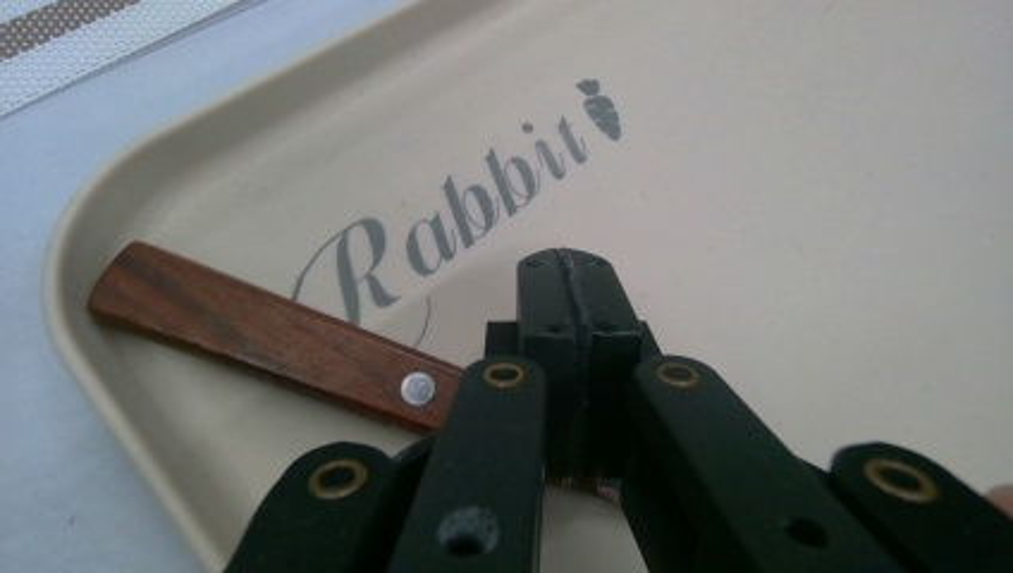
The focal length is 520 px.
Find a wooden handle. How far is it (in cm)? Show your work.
Location: (268, 333)
Edges: (263, 369), (287, 301)
Span in the image = √((287 − 263)² + (369 − 301)²) = 72 px
Physical span ≈ 1.3 cm
Depth = focal length × physical span ÷ span in the image = 520 × 1.3 ÷ 72 = 9.4 cm
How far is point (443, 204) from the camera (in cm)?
12.0
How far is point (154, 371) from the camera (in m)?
0.097
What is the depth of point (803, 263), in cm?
12.8
